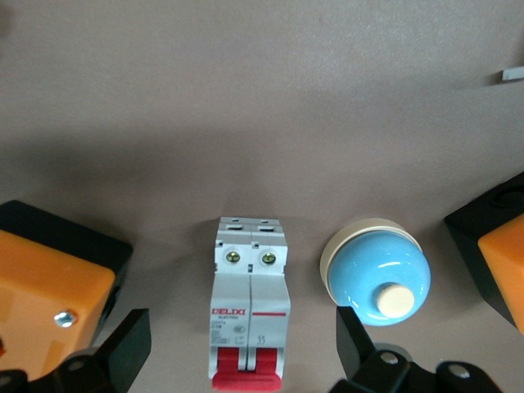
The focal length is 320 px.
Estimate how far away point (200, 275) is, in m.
0.205
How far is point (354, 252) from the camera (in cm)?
17.9
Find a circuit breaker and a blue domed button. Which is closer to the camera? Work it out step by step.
Circuit breaker: pixel (250, 314), depth ≈ 13.9 cm
Blue domed button: pixel (377, 273), depth ≈ 17.0 cm
Comparison: 13.9 < 17.0
Closer to the camera: circuit breaker
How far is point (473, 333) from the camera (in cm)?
23.0
